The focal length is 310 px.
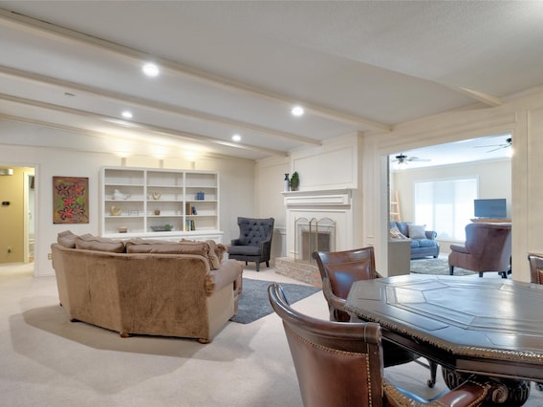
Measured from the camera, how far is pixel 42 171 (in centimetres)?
561

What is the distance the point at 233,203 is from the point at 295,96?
13.8 ft

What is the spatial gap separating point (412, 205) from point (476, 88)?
22.5 feet

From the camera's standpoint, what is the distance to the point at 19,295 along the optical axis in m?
4.29

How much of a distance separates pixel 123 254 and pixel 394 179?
8739 mm

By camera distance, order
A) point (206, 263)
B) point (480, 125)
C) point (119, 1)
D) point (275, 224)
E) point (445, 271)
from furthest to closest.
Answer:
point (275, 224)
point (445, 271)
point (480, 125)
point (206, 263)
point (119, 1)

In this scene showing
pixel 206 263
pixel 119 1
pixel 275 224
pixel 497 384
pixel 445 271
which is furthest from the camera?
pixel 275 224

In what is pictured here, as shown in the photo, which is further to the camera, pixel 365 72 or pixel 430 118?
pixel 430 118

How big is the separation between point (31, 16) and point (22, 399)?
2.81 metres

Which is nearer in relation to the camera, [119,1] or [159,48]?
[119,1]

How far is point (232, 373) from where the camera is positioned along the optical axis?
2296mm

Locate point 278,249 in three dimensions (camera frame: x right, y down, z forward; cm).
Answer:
(16, 106, 715)

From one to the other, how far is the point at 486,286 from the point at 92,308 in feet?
10.9

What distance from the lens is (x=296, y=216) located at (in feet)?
20.2

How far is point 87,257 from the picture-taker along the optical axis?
9.91 ft

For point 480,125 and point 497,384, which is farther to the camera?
point 480,125

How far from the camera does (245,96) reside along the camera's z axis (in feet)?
12.6

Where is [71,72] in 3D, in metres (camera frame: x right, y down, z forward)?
(-2.27, -1.49, 3.53)

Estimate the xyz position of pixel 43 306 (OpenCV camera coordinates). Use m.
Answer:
(-2.81, 1.27, 3.83)

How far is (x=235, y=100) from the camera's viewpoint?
3986 millimetres

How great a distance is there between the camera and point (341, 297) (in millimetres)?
2132

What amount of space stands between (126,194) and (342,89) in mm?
4950

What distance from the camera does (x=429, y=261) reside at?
23.8 feet
